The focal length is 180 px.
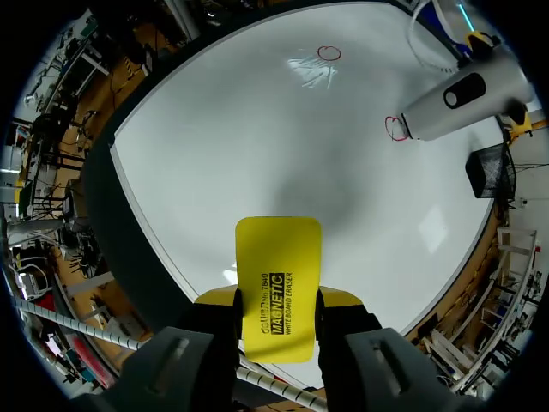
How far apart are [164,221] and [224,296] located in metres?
0.171

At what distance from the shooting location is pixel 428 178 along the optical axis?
0.187m

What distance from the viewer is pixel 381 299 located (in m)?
0.191

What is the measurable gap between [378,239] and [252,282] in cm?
16.6

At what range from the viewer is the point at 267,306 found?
91mm

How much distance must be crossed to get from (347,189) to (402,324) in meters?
0.234

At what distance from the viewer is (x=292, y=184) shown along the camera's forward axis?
0.638 ft

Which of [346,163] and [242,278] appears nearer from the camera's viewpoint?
[242,278]

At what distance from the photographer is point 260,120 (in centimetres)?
19.5

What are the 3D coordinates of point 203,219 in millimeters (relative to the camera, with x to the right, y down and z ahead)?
(-88, 11, 198)

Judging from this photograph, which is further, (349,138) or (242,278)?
(349,138)

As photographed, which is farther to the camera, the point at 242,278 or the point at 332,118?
the point at 332,118

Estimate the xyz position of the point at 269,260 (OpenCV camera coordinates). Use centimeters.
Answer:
(-0.5, 2.7, 9.4)

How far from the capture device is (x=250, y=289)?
0.302ft

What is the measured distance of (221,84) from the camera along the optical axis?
19.7cm

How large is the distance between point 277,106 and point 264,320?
0.217m

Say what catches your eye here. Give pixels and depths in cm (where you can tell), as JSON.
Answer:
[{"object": "probe", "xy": [463, 99]}, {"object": "yellow eraser", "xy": [277, 287], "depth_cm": 9.2}]

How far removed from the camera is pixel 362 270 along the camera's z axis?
7.56 inches
